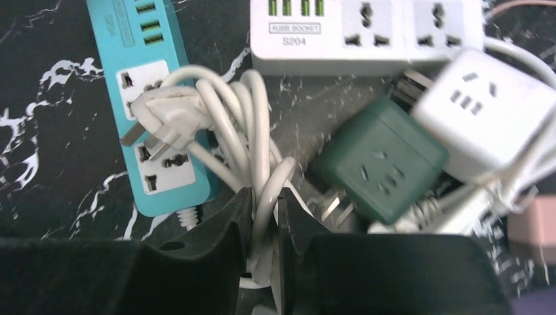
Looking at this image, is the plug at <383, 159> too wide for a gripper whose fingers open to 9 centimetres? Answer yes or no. No.
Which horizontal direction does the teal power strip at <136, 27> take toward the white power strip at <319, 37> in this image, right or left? Right.
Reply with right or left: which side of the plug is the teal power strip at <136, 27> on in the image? Left.
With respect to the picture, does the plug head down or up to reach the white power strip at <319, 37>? Up.
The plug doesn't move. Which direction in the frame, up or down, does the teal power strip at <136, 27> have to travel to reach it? Down.
